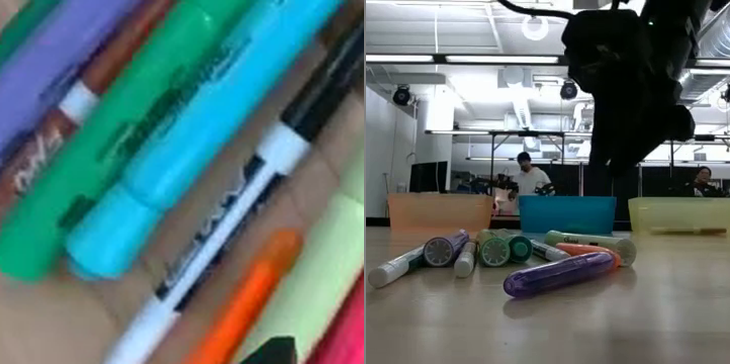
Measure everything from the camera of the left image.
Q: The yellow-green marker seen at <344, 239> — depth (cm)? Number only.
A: 16.4
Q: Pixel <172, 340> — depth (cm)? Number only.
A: 19.7
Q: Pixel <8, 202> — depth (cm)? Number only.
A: 21.1
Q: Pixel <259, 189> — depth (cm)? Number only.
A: 18.1
